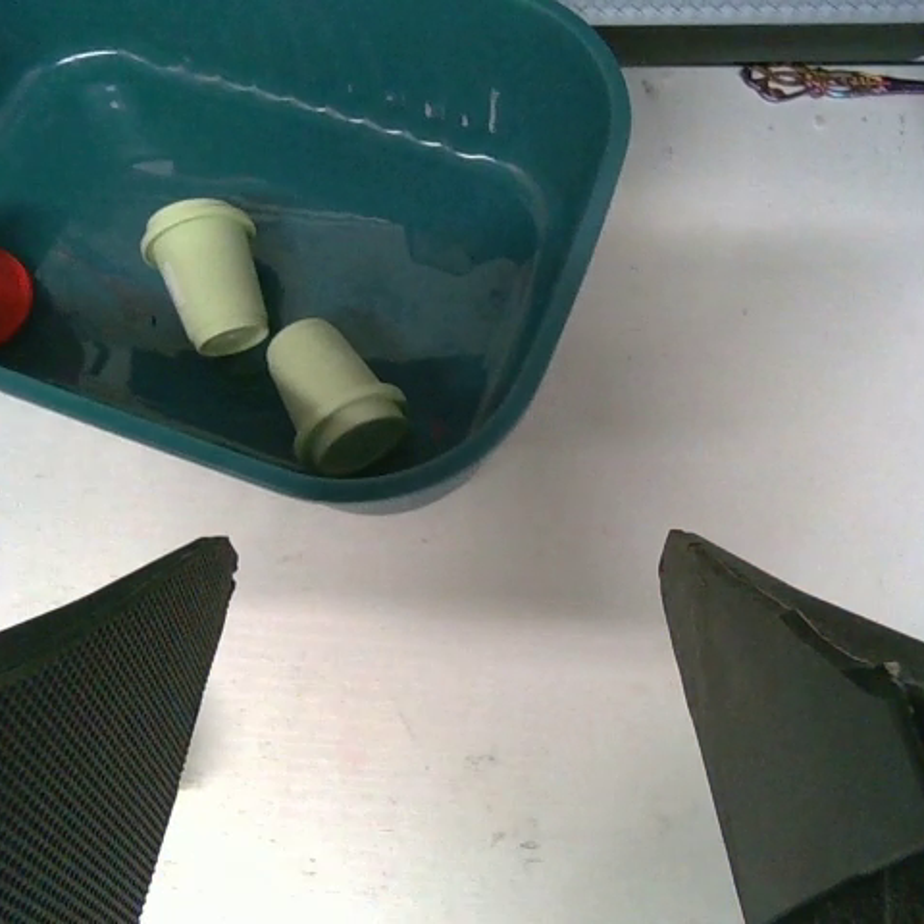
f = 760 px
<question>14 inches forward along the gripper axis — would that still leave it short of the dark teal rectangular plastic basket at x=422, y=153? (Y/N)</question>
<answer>N</answer>
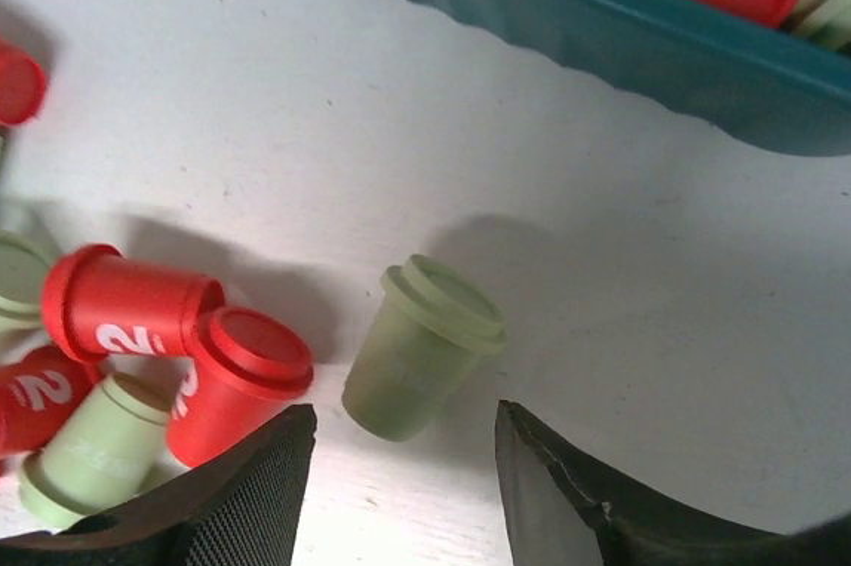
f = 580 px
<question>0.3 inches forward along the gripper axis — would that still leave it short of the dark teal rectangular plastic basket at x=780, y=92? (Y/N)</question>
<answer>Y</answer>
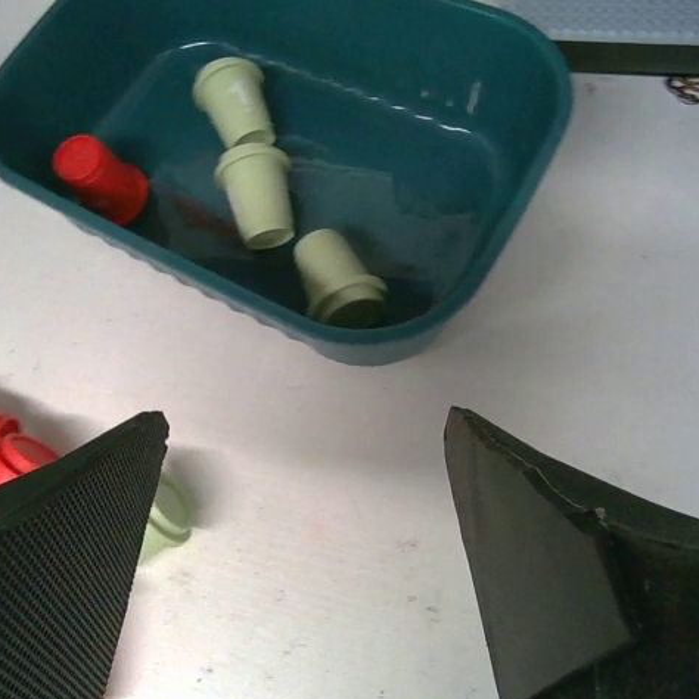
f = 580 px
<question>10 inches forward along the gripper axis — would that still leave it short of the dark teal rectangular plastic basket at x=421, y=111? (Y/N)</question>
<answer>N</answer>
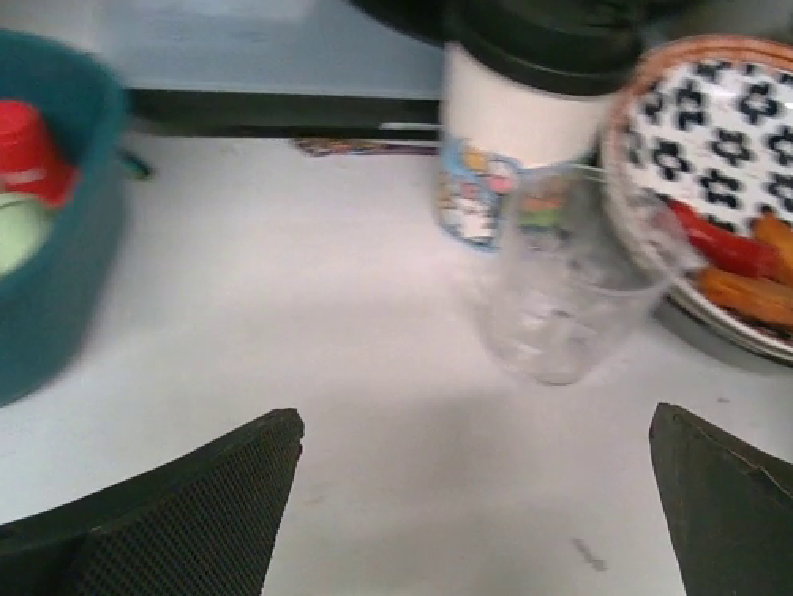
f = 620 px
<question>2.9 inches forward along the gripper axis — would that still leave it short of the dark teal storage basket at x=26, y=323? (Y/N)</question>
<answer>N</answer>
